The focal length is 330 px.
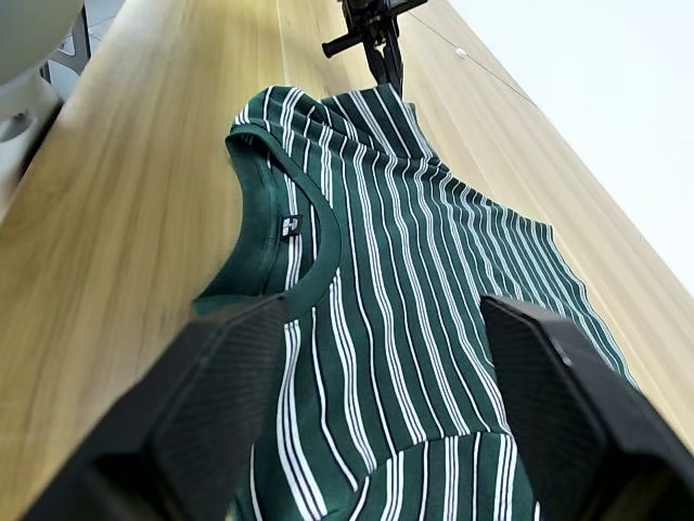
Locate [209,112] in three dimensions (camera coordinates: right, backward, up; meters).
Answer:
(-0.109, -0.246, 0.125)

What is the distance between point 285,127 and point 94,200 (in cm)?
14.9

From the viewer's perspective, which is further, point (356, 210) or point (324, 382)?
point (356, 210)

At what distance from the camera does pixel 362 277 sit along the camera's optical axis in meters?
0.231

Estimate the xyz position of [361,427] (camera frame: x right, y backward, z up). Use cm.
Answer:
(0.3, -16.9, -7.6)

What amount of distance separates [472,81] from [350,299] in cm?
69.1

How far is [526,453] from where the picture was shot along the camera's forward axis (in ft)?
0.238

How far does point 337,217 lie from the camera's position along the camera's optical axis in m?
0.253

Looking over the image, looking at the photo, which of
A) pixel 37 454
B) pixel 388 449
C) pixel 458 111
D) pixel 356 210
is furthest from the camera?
pixel 458 111

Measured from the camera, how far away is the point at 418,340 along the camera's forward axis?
0.742 feet

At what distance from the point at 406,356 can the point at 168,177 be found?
18.2 cm

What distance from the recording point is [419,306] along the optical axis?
9.68 inches

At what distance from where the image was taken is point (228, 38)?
0.313m

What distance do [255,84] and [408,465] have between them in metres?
0.319

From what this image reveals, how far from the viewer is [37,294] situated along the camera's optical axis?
0.428 feet

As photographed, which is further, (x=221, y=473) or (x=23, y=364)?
(x=23, y=364)

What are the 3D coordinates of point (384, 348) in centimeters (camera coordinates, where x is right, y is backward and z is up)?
(1.8, -20.7, -4.3)

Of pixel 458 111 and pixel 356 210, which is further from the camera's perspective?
pixel 458 111

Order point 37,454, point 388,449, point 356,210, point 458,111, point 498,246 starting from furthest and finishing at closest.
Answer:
point 458,111, point 498,246, point 356,210, point 388,449, point 37,454

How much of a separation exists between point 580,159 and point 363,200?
74.8 centimetres

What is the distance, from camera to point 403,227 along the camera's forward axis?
29.4cm

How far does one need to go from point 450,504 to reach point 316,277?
14.4cm

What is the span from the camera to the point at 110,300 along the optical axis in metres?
0.143
